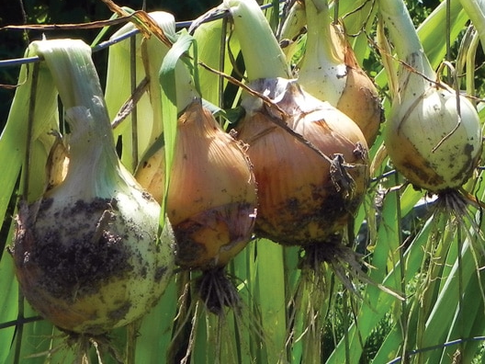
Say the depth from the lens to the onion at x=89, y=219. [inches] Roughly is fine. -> 31 in
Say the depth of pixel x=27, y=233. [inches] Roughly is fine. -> 32 in
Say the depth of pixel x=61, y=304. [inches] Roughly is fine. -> 31 in
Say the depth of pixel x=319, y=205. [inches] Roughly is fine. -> 35 in
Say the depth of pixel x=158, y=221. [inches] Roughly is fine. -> 32 in
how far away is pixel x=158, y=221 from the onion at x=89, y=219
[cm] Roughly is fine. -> 4 cm
